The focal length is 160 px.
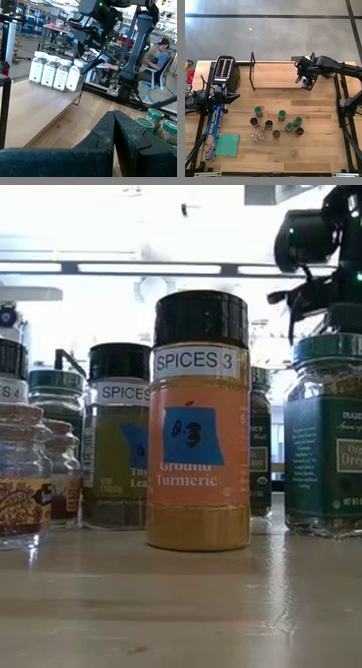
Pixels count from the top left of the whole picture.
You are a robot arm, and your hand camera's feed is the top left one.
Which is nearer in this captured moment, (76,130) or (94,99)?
(76,130)

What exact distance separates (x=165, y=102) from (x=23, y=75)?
3.06 meters

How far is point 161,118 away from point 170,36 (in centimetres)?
443.7

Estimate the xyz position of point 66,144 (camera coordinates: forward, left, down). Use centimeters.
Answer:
(37.9, 5.0, 13.4)

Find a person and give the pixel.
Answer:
(160, 51)

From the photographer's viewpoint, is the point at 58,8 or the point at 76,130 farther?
the point at 58,8

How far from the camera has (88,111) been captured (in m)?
0.58

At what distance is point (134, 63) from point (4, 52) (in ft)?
9.40

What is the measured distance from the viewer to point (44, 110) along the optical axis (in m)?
0.41

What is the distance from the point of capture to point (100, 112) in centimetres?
59.6

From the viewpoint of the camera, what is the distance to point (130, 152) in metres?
0.07

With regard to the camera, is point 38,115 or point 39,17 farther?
point 39,17

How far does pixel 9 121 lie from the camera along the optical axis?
1.089 feet

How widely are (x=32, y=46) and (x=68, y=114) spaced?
13.892ft

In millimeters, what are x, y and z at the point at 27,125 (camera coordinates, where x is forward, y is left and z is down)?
(335, 126, 76)

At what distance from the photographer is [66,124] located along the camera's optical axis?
1.507 ft

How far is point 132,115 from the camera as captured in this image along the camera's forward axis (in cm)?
65.3

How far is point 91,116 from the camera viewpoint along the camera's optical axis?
552 millimetres
